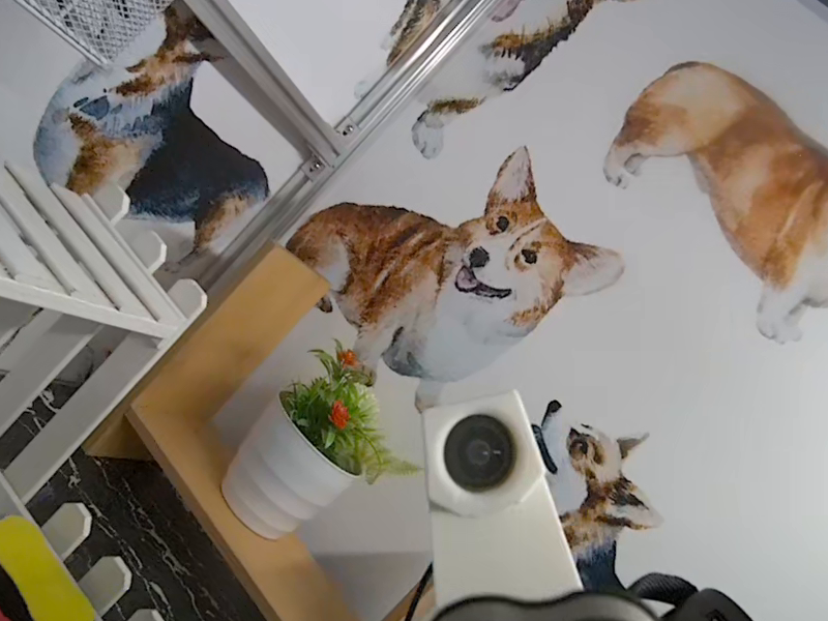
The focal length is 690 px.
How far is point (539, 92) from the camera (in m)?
0.874
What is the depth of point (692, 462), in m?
0.771
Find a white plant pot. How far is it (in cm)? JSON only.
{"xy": [285, 482], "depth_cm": 72.4}
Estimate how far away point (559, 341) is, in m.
0.828
